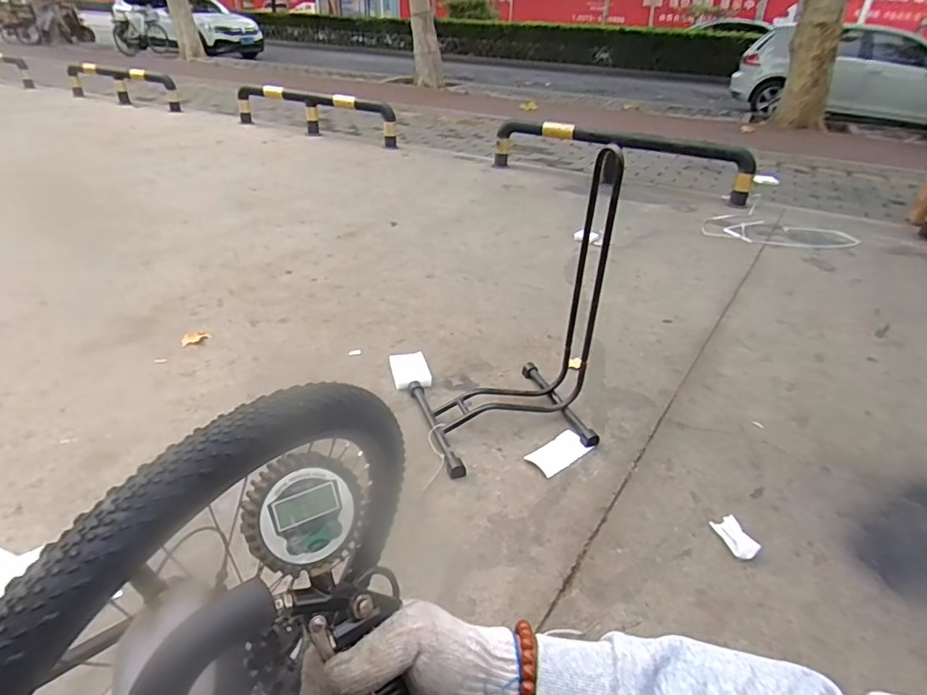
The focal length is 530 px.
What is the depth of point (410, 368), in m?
1.681
